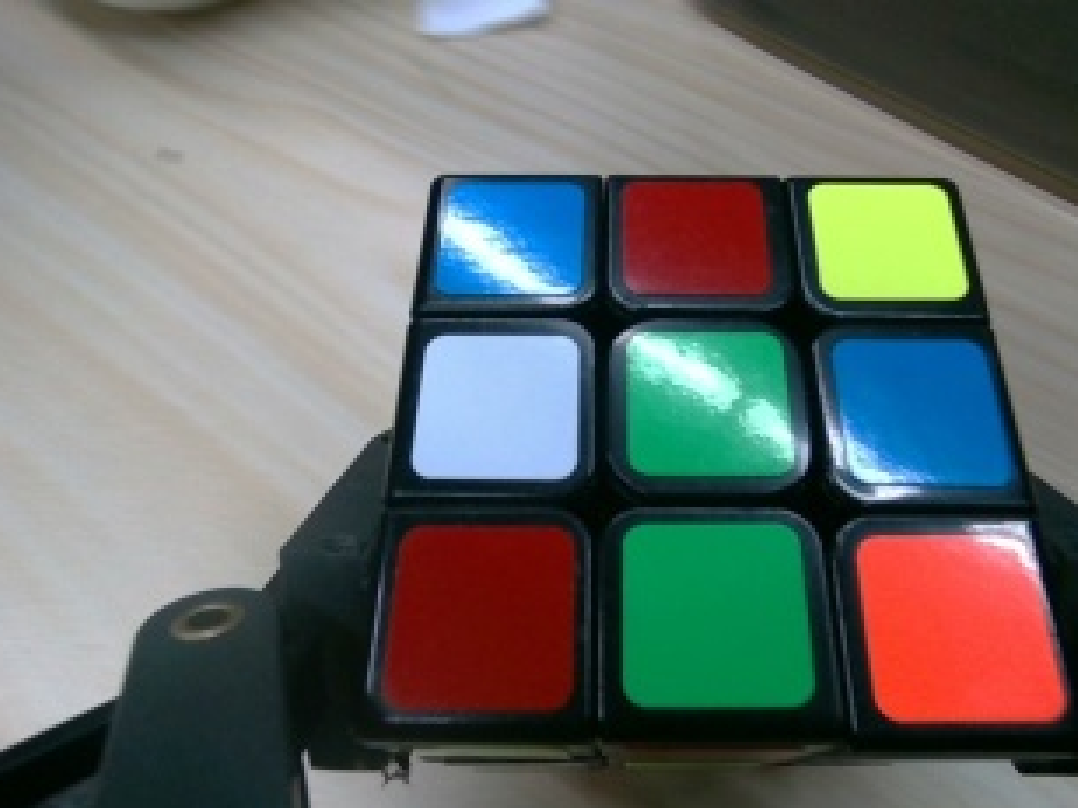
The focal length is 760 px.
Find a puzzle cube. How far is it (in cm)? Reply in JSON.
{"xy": [715, 452], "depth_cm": 7.0}
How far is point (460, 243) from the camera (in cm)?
8.1
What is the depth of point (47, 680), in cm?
13.1
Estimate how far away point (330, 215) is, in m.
0.18
